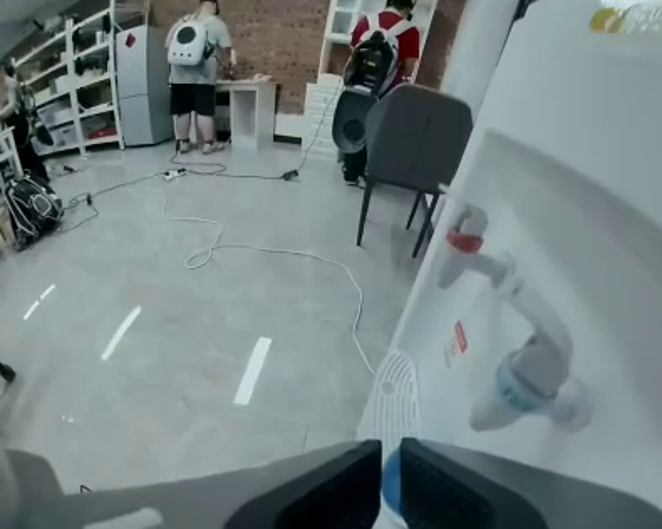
Input: Checking: how far is point x=305, y=144 from my camera right now? Roughly is fine. Say it as you would aloud.
Output: two hundred seventy-two centimetres
Input: Checking: how far is point x=386, y=173 from my camera right now? Roughly is fine. Say it as you would aloud.
Output: one hundred ten centimetres
Input: Checking: how far is point x=438, y=136 from my camera right now? Roughly is fine. Say it as you would aloud.
Output: ninety-two centimetres
Input: Checking: how far is point x=381, y=282 from my camera right now? Roughly is fine. Say it as you would aloud.
Output: one hundred nineteen centimetres
Input: Checking: how far is point x=399, y=340 from my camera right now? Roughly is fine. Say it as you would aloud.
Output: thirty-two centimetres
Input: Checking: how far is point x=384, y=394 from my camera right now? Roughly is fine. Say it as you would aloud.
Output: twenty-nine centimetres
